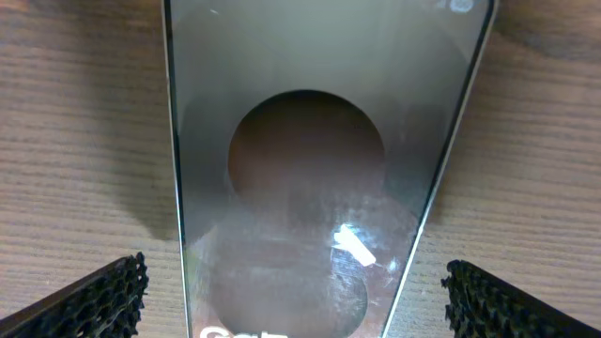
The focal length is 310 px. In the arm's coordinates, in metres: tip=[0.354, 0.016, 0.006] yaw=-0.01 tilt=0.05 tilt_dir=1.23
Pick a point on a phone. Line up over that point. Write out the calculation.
Phone: pixel (320, 84)
Where the gripper would land: (299, 248)
Offset right in the image ≈ 0.005 m
Offset up in the image ≈ 0.057 m
Image right, in the arm's axes = (cos(yaw), sin(yaw)) = (cos(-0.01), sin(-0.01)) = (1.000, -0.010)
Image up, in the arm's axes = (-sin(yaw), cos(yaw)) = (0.010, 1.000)
Move = offset right × image right + offset up × image up = 0.005 × (1.000, -0.010) + 0.057 × (0.010, 1.000) = (0.006, 0.057) m
New position = tip + move = (0.354, 0.016) + (0.006, 0.057) = (0.360, 0.073) m
Distance to move = √(0.006² + 0.057²) = 0.057 m
Already lined up (within 0.02 m)? 0.057 ≥ 0.02, so no
